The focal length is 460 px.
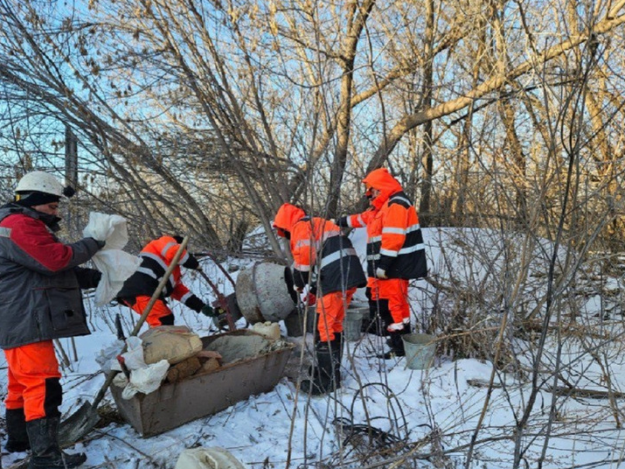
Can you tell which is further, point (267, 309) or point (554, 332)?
point (267, 309)

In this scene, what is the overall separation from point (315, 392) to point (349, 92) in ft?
17.4

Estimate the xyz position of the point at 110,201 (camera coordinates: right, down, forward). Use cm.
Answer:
(-323, -52, 742)

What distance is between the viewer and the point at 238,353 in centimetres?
433

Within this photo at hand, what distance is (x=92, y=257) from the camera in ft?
11.2

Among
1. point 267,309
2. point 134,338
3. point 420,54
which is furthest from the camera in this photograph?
point 420,54

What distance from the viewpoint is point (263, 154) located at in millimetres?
6839

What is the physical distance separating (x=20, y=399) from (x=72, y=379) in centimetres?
135

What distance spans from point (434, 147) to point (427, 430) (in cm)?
556

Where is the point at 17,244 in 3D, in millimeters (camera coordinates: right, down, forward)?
(-1896, 65, 2979)

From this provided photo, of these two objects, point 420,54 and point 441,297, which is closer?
point 441,297

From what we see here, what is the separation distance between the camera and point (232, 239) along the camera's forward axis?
7698 millimetres

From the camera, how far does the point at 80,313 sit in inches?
131

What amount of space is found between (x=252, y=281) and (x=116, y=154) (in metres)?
3.10

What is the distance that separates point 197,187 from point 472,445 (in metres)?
6.24

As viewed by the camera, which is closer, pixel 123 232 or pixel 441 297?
pixel 123 232

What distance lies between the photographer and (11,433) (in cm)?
330

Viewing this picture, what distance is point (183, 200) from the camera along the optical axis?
777 centimetres

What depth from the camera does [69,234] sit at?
738 centimetres

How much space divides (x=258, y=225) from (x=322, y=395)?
20.9ft

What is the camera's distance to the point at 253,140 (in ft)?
21.2

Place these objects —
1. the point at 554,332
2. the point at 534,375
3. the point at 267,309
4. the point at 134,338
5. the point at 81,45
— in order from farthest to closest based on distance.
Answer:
1. the point at 81,45
2. the point at 267,309
3. the point at 554,332
4. the point at 134,338
5. the point at 534,375

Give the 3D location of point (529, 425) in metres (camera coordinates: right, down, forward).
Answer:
(1.27, 1.12, 2.72)
